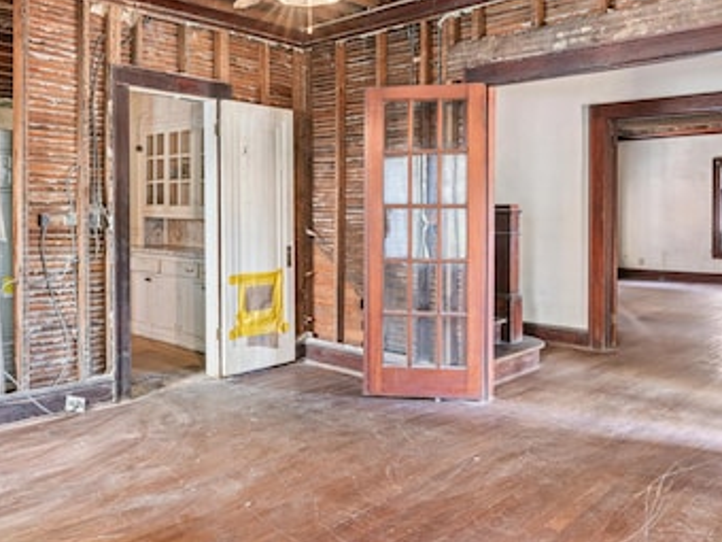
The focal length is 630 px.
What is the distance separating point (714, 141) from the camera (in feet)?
39.6

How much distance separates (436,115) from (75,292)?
2.74 m

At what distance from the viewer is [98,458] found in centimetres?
324

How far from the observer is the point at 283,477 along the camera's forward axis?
10.4 ft

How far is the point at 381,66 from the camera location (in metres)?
5.05

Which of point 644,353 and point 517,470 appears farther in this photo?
point 644,353

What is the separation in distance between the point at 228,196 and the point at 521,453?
8.65ft

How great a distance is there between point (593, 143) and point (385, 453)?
4233mm

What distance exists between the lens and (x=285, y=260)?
5.31m

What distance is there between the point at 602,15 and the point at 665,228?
968 cm

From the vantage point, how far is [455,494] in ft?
10.2

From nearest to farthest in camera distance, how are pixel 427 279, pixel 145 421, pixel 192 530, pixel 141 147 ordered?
1. pixel 192 530
2. pixel 145 421
3. pixel 427 279
4. pixel 141 147

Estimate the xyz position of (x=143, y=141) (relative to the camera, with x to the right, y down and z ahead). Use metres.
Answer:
(-2.32, -1.38, 6.36)

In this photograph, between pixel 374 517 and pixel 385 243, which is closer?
pixel 374 517

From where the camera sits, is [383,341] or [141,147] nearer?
[383,341]

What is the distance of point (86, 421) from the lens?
377 cm

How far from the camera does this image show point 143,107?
20.5 feet

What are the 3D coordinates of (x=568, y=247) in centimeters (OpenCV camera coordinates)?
(194, -26, 660)

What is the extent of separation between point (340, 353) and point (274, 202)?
1358 mm

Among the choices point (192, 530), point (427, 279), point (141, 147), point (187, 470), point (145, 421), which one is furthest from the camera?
point (141, 147)

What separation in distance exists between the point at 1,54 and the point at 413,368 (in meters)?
4.89

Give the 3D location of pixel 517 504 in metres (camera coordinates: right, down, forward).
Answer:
(0.65, 1.01, 3.06)

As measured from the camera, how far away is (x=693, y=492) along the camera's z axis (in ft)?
10.9
